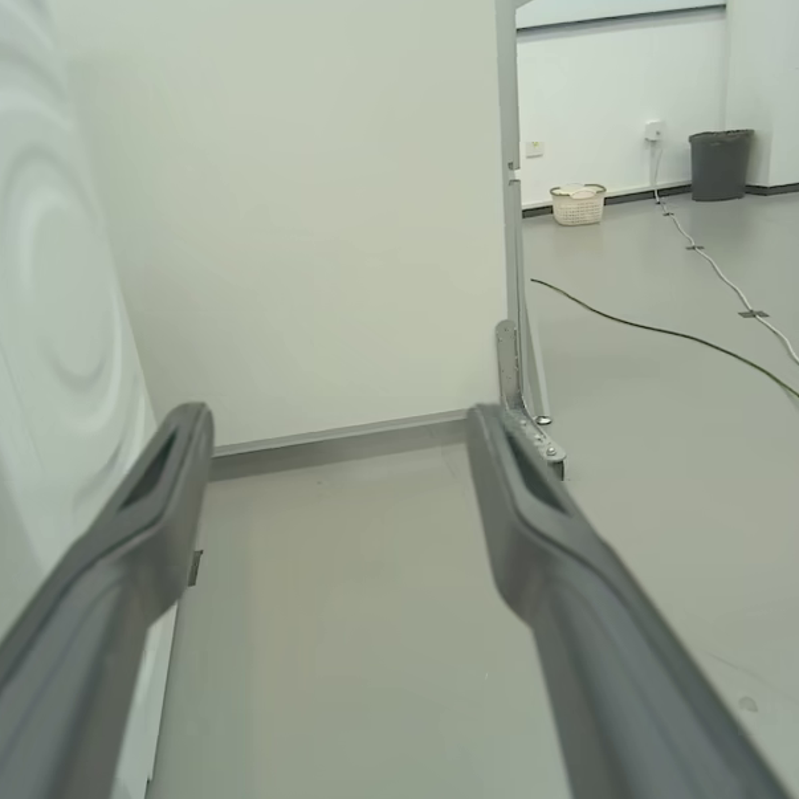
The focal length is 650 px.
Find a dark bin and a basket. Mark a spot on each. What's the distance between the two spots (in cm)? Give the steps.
Dark bin: pixel (717, 147), depth: about 237.5 cm
Basket: pixel (575, 200), depth: about 253.3 cm
Gap across the image: about 48.8 cm
Depth gap = 253.3 - 237.5 = 15.8 cm
Straight-line distance = sqrt(gap across the image^2 + depth gap^2) = sqrt(48.8^2 + 15.8^2) = 51.3 cm
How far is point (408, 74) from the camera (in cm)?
86.7
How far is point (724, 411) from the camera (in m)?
1.096
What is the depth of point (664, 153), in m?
2.699
